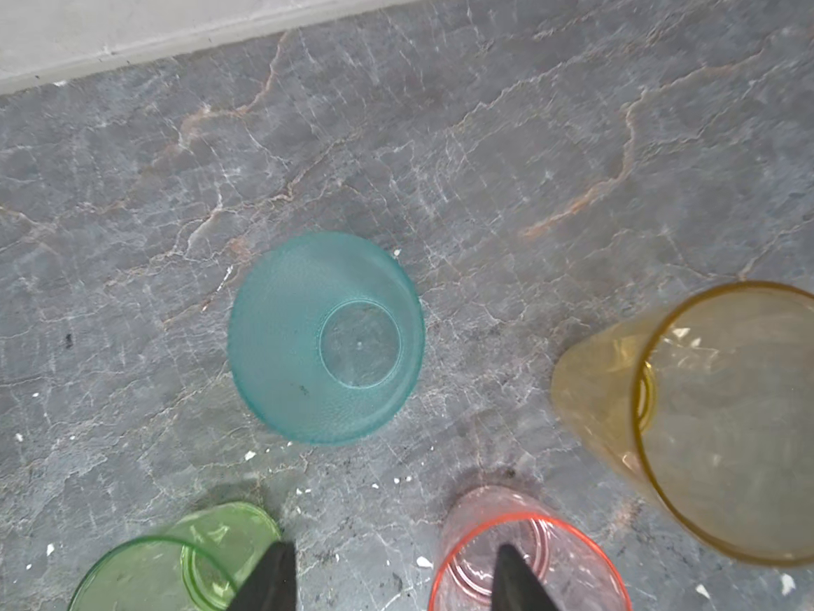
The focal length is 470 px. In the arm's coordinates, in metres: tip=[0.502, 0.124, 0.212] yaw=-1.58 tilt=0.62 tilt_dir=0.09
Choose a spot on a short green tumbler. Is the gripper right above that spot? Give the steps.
Short green tumbler: pixel (298, 305)
Spot straight below the gripper: (409, 434)
Offset right in the image ≈ -0.042 m
Offset up in the image ≈ 0.062 m
Image right, in the arm's axes = (cos(yaw), sin(yaw)) = (cos(-1.58), sin(-1.58)) = (-0.009, -1.000)
Image up, in the arm's axes = (-sin(yaw), cos(yaw)) = (1.000, -0.009)
Move = offset right × image right + offset up × image up = -0.042 × (-0.009, -1.000) + 0.062 × (1.000, -0.009) = (0.062, 0.041) m
Target = tip + move = (0.502, 0.124) + (0.062, 0.041) = (0.564, 0.165) m
Length of the move = √(0.062² + 0.041²) = 0.074 m
Lined up (within 0.02 m)? 0.074 ≥ 0.02, so no
